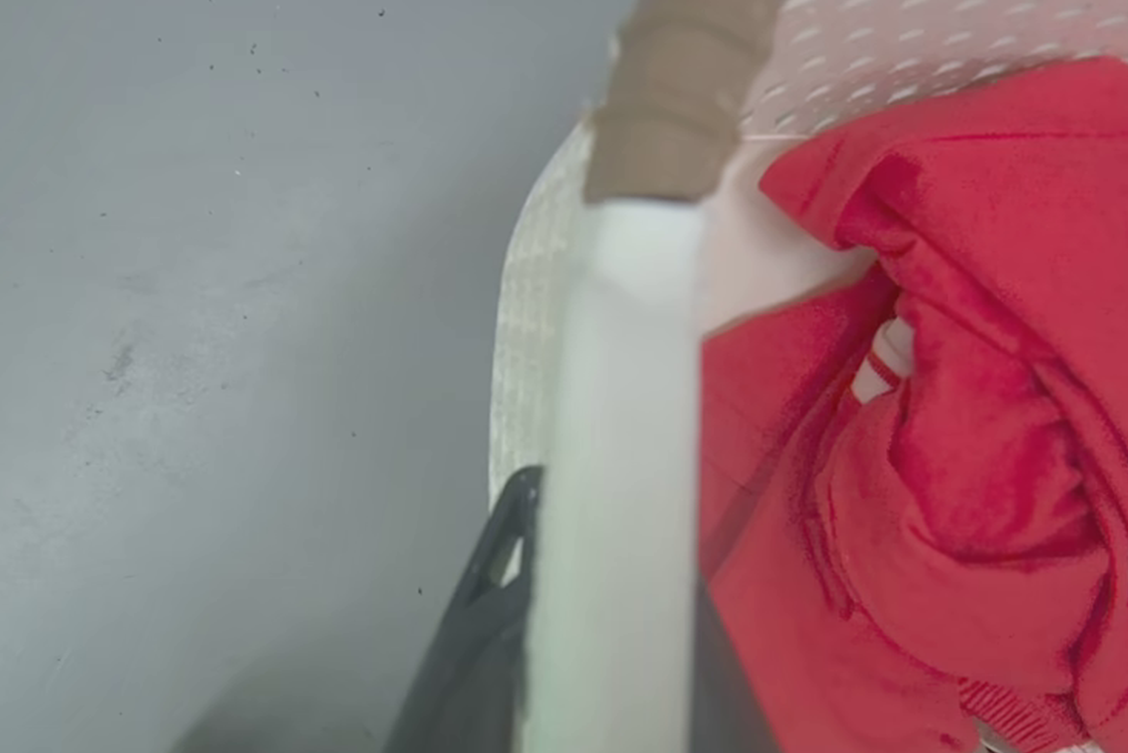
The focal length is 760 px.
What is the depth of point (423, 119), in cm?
40.2
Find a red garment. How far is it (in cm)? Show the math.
Location: (990, 536)
Opposite edges: (1001, 733), (1008, 79)
Span in pixels = √((1008 - 1001)² + (733 - 79)²) = 654 px
Actual span ≈ 19.4 cm
Distance from the camera = focal length · actual span / span in pixels = 760 · 19.4 / 654 = 22.5 cm
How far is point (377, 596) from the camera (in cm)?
40.4
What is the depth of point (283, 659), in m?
0.420
